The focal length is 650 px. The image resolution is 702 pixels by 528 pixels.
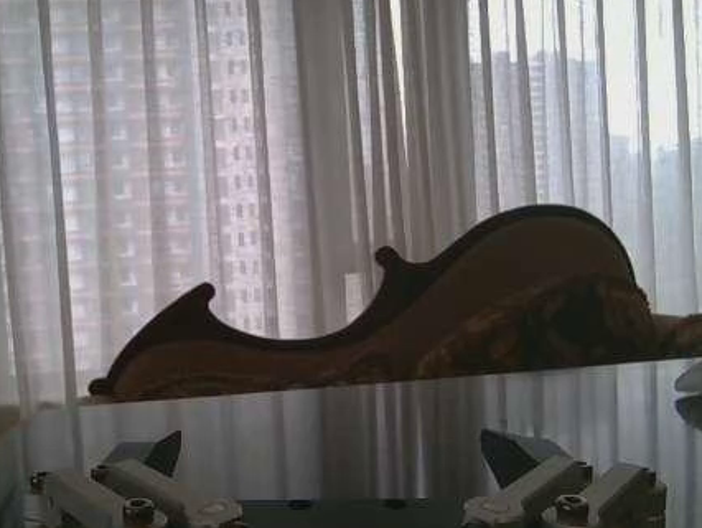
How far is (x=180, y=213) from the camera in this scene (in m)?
2.401

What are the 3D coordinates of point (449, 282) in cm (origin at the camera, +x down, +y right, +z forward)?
(5.8, 29.1, 198.5)

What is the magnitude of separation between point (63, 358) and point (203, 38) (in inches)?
51.19

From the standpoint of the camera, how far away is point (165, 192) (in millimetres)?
2391

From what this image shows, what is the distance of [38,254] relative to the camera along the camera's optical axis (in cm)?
229.6

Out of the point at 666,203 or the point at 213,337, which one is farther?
the point at 666,203

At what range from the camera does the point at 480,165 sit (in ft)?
8.767

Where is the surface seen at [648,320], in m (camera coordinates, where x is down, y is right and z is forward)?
(0.154, 0.794, 1.798)

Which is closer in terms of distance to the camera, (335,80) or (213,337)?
(213,337)

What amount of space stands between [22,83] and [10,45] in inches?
5.58

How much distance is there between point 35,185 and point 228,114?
29.74 inches

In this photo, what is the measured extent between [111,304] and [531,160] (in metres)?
1.752

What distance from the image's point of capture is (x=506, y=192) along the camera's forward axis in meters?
2.695

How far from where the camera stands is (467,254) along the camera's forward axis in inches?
79.07

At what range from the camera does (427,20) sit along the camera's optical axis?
263.6 centimetres

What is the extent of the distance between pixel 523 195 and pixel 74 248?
5.772 feet

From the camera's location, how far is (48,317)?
7.541 ft

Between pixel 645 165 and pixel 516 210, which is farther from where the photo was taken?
pixel 645 165

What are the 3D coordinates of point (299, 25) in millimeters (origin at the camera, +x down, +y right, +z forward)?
(-907, -202, 2504)

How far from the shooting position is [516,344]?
175.0cm

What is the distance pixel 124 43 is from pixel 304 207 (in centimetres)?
89.5
